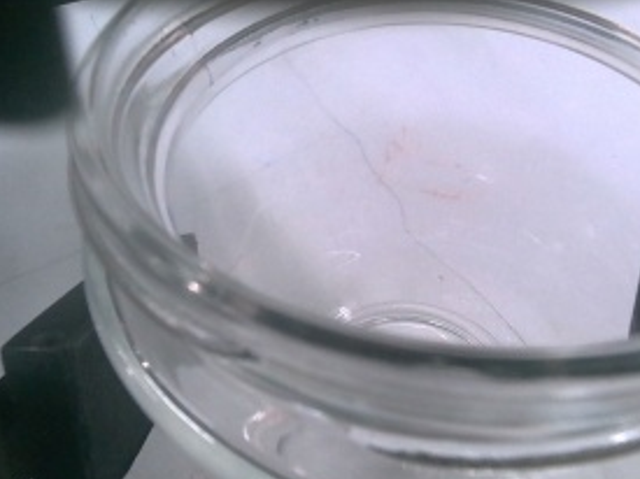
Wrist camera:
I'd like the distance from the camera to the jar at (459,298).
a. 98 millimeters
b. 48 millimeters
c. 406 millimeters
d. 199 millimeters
d.
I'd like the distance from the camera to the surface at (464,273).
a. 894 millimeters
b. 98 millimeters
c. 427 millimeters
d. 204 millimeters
d.
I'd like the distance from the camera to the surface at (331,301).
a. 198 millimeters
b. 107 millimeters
a.
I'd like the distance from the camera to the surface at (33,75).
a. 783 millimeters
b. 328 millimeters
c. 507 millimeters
b.
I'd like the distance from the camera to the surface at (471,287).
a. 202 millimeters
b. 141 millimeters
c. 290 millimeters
a.
